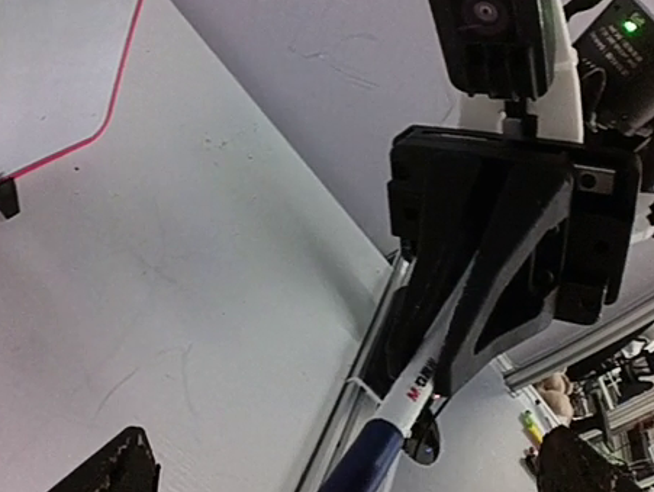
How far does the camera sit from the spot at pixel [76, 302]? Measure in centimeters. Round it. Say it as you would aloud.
thirty-four centimetres
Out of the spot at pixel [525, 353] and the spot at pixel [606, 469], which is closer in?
the spot at pixel [606, 469]
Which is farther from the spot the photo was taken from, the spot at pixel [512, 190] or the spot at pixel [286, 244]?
the spot at pixel [286, 244]
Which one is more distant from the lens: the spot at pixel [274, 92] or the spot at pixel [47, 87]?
the spot at pixel [274, 92]
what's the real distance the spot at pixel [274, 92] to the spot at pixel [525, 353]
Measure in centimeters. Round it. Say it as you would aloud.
fifty-nine centimetres
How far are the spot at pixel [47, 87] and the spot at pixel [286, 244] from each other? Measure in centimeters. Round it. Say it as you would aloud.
thirty-three centimetres
